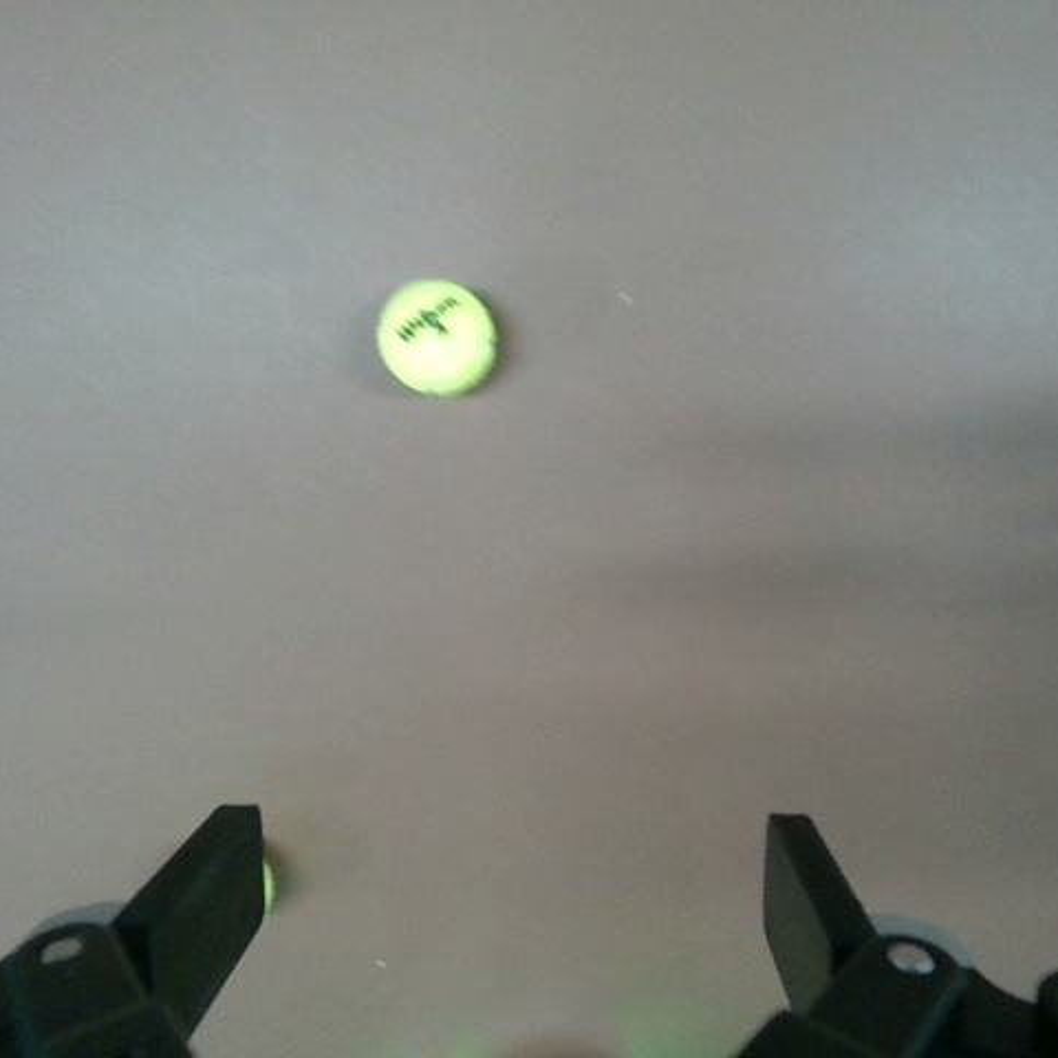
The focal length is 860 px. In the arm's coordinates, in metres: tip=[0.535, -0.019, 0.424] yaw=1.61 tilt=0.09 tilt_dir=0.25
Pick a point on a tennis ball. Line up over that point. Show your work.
Tennis ball: pixel (437, 336)
Going straight down, the gripper lands at: (541, 517)
Offset right in the picture ≈ -0.057 m
Offset up in the picture ≈ 0.119 m
Picture right, in the arm's axes = (cos(yaw), sin(yaw)) = (cos(1.61), sin(1.61)) = (-0.039, 0.999)
Picture up, in the arm's axes = (-sin(yaw), cos(yaw)) = (-0.999, -0.039)
Move = offset right × picture right + offset up × picture up = -0.057 × (-0.039, 0.999) + 0.119 × (-0.999, -0.039) = (-0.117, -0.062) m
Target = tip + move = (0.535, -0.019) + (-0.117, -0.062) = (0.418, -0.081) m
Length of the move = √((-0.117)² + (-0.062)²) = 0.132 m
Lined up before the move (within 0.02 m)? 0.132 ≥ 0.02, so no
